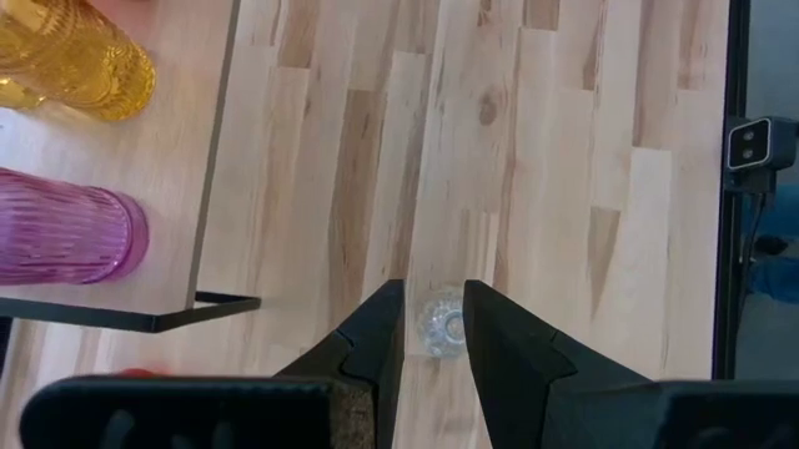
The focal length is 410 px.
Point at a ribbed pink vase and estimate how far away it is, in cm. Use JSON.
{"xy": [73, 226], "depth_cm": 21.7}
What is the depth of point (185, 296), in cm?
27.4
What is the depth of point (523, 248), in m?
0.42
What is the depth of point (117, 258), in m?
0.25
